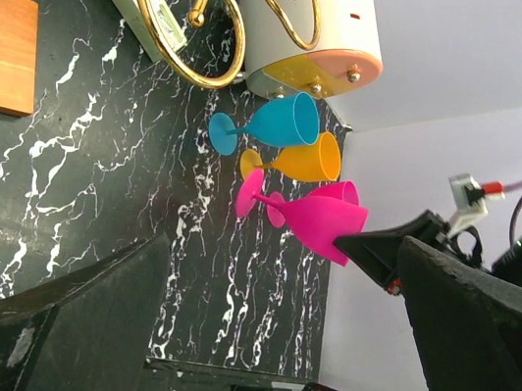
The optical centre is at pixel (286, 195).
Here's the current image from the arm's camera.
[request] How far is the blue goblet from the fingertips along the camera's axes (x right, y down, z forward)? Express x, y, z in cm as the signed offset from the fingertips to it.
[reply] (0.2, -12.6, 41.3)
